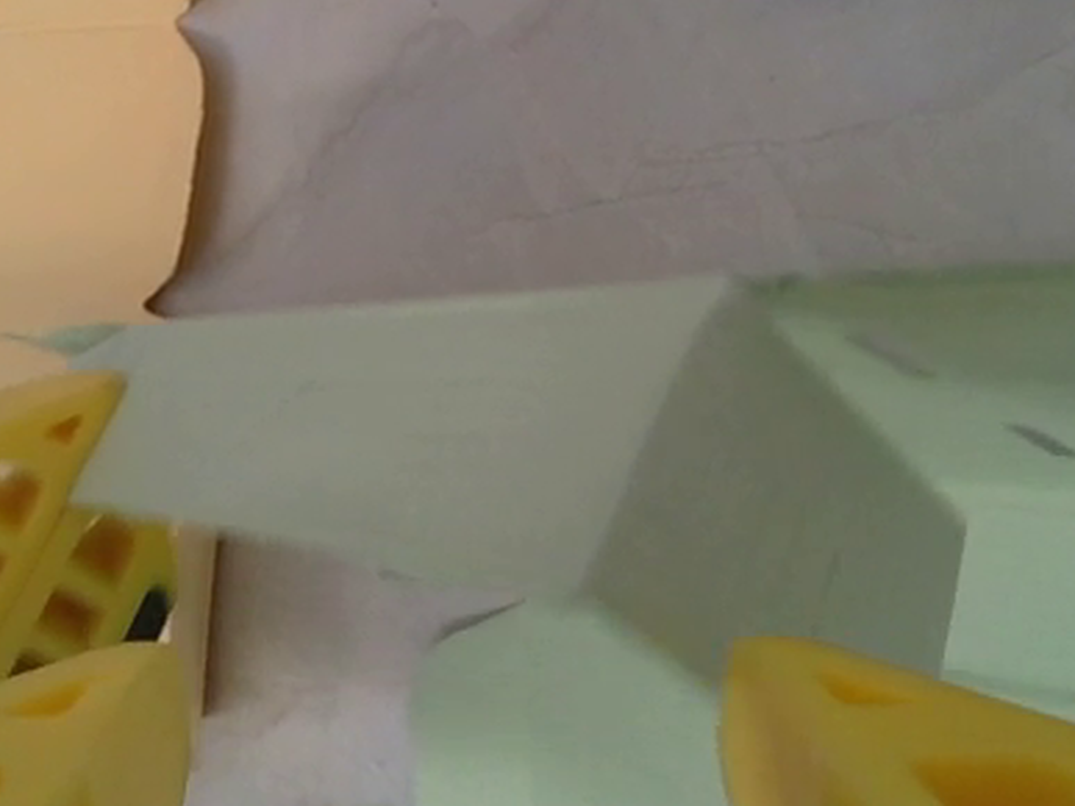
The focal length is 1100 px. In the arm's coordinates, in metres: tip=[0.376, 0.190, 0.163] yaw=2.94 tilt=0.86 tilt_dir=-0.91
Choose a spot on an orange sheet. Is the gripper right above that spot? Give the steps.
Orange sheet: at (70, 143)
Where the gripper would land: (975, 495)
Gap right in the image ≈ -0.327 m
Gap up in the image ≈ 0.111 m
Image right, in the arm's axes = (cos(yaw), sin(yaw)) = (cos(2.94), sin(2.94)) = (-0.980, 0.200)
Image up, in the arm's axes = (-sin(yaw), cos(yaw)) = (-0.200, -0.980)
Move = gap right × image right + gap up × image up = -0.327 × (-0.980, 0.200) + 0.111 × (-0.200, -0.980) = (0.298, -0.174) m
Goal = tip + move = (0.376, 0.190) + (0.298, -0.174) = (0.674, 0.016) m
Length of the move = √(0.298² + (-0.174)²) = 0.345 m
Lined up (within 0.02 m)? 0.345 ≥ 0.02, so no
